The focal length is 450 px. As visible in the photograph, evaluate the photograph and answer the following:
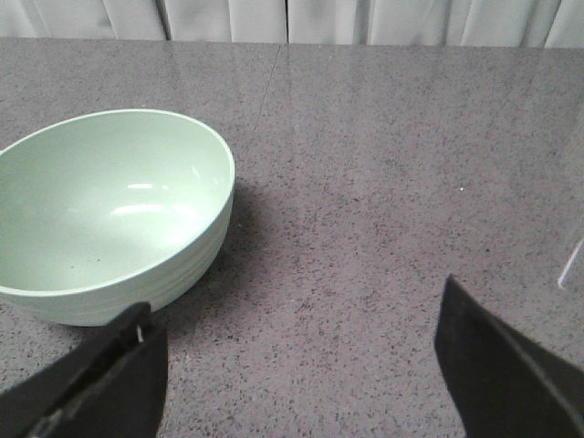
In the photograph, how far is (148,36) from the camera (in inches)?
28.56

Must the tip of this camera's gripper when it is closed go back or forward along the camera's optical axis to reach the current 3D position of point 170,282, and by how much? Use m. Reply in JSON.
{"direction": "forward", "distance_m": 0.174}

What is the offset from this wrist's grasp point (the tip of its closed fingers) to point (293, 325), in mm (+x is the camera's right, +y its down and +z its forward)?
(0, 58, 228)

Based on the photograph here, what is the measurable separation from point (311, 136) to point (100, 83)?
32.1cm

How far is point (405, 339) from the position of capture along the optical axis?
333 mm

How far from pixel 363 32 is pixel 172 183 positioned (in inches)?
16.81

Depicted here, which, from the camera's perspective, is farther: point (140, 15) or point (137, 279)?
point (140, 15)

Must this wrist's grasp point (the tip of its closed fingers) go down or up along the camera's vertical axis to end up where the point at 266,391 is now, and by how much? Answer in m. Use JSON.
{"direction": "down", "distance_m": 0.093}

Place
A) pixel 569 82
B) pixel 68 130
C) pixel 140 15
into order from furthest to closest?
pixel 140 15
pixel 569 82
pixel 68 130

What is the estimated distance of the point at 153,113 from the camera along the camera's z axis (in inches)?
15.43

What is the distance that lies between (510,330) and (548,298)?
30.9 centimetres

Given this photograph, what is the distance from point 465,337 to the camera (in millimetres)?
97

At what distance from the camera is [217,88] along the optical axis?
0.61 metres

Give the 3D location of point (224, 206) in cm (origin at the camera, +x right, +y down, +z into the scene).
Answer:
(-4.4, -0.1, 30.3)

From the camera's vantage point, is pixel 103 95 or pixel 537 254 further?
pixel 103 95

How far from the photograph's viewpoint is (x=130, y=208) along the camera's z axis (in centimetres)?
42.1

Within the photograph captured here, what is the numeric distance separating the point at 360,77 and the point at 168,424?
489mm

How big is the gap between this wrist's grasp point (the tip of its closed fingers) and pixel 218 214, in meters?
0.19

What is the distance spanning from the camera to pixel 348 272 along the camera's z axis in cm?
37.9

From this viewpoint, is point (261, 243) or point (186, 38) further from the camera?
point (186, 38)

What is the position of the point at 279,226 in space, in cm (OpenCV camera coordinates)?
(-0.9, 1.7, 42.0)

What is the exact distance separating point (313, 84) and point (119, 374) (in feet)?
1.84

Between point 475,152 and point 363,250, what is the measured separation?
19.1 centimetres

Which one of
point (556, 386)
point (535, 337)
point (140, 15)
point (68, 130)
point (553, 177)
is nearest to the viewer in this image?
point (556, 386)

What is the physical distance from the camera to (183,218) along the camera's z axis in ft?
1.34

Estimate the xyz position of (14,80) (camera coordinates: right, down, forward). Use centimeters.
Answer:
(-39.2, -18.2, 64.6)

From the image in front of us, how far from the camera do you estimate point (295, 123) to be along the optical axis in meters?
0.54
